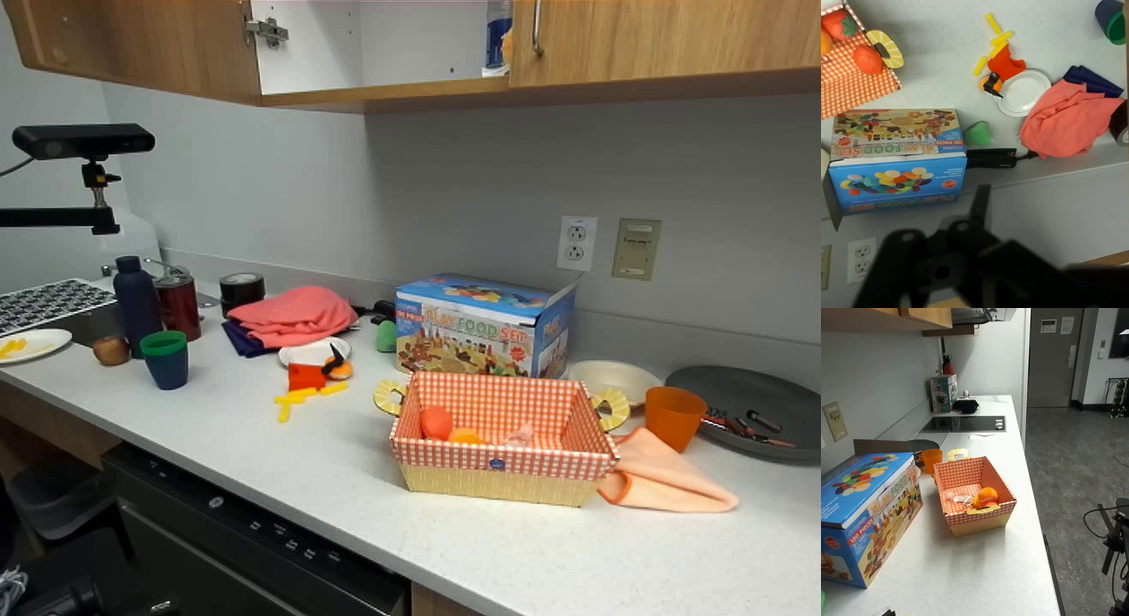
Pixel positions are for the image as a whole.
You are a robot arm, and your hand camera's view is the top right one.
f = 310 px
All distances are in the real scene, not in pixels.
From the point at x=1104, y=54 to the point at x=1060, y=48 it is 13 cm.
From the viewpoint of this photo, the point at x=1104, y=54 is 80 cm away.
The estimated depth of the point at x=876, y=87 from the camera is 67 cm.
